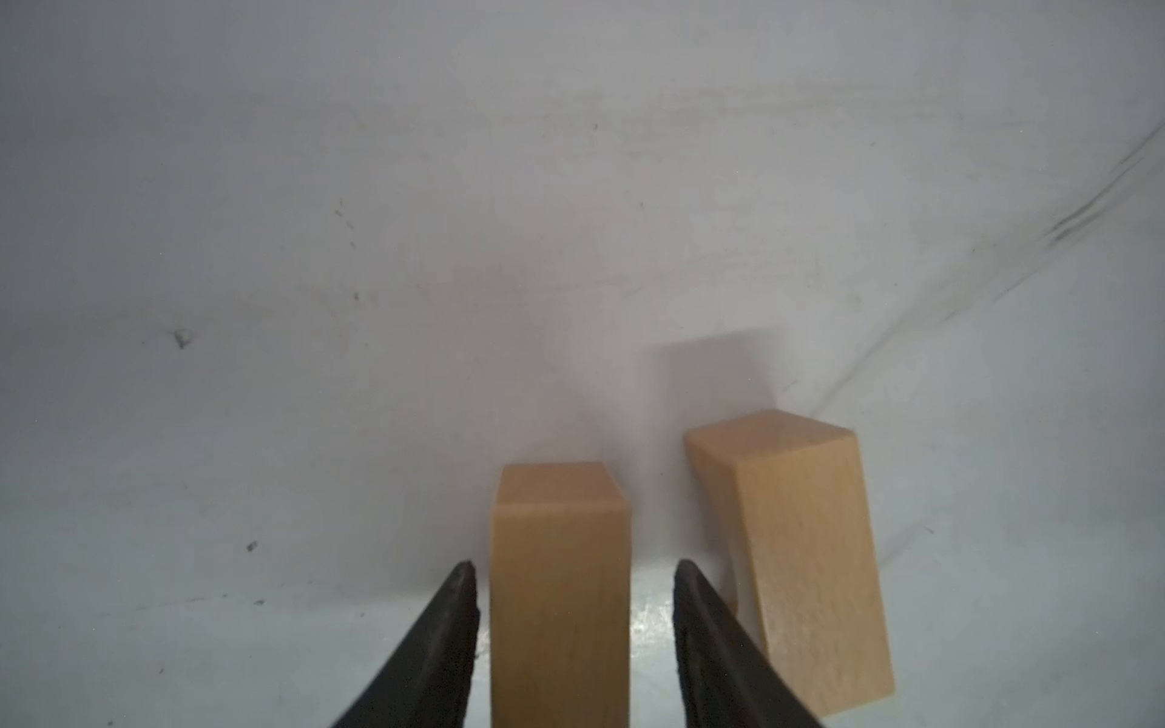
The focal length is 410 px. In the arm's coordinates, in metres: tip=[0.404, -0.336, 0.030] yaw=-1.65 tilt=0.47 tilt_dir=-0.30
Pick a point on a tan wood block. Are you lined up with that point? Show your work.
Tan wood block: at (559, 599)
Spot straight below the gripper: (573, 590)
Offset right in the image ~ -0.003 m
Offset up in the image ~ 0.005 m (measured parallel to the ground, though from here the point appears below the landing spot)
Image right, in the arm's axes = (cos(yaw), sin(yaw)) = (cos(-1.65), sin(-1.65)) = (-0.079, -0.997)
Image up, in the arm's axes = (-sin(yaw), cos(yaw)) = (0.997, -0.079)
Move = offset right * image right + offset up * image up = -0.003 * (-0.079, -0.997) + 0.005 * (0.997, -0.079) = (0.005, 0.003) m
Target = tip + move = (0.404, -0.336) + (0.005, 0.003) = (0.409, -0.333) m
Distance to move = sqrt(0.005**2 + 0.003**2) = 0.006 m
Lined up (within 0.02 m)? 0.006 < 0.02, so yes
